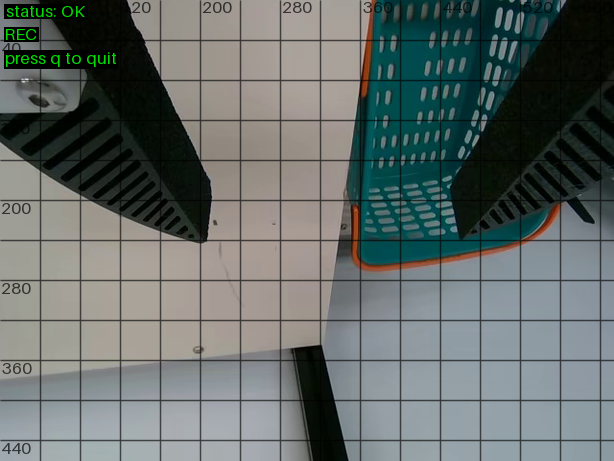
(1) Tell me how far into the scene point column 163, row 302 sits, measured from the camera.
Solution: 0.425m.
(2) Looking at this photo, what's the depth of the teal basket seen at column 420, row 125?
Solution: Estimated at 0.594m.
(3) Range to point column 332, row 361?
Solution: Its depth is about 0.564m.
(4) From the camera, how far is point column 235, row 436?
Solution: Somewhere near 0.475m.
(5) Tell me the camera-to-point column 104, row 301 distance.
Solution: Approximately 0.409m.
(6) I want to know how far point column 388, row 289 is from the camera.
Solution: Roughly 0.681m from the viewpoint.
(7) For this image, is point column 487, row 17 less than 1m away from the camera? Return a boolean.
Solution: True
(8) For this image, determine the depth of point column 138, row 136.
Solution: Depth: 0.082m.
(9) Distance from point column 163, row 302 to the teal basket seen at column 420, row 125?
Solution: My estimate is 0.458m.
